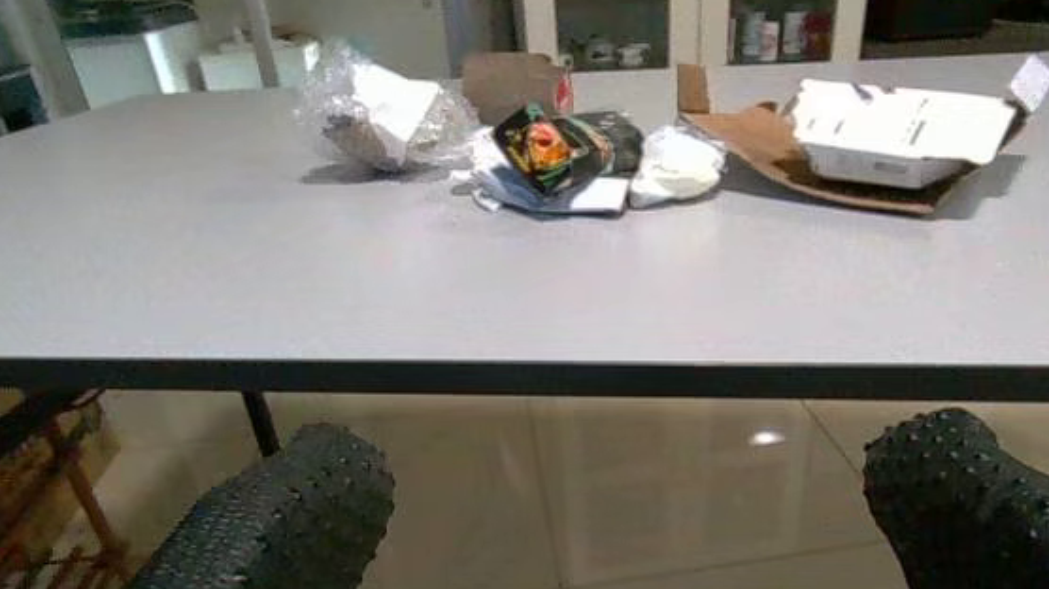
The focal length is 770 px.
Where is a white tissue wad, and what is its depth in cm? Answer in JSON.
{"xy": [672, 165], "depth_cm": 43.0}
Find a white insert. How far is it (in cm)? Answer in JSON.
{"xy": [876, 123], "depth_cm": 41.1}
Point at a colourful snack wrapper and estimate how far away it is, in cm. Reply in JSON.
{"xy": [559, 144], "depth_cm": 40.8}
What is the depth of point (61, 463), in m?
1.034
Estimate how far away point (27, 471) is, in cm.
103.1
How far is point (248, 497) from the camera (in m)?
0.075
